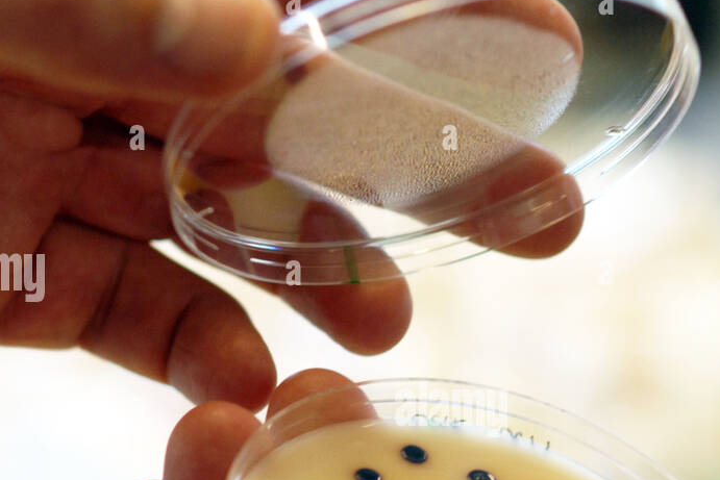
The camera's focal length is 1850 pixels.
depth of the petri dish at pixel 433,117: 31.4 cm
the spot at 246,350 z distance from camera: 35.0 cm
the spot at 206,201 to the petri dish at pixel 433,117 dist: 4.3 cm
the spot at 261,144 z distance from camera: 31.0 cm
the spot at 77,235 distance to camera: 35.4 cm
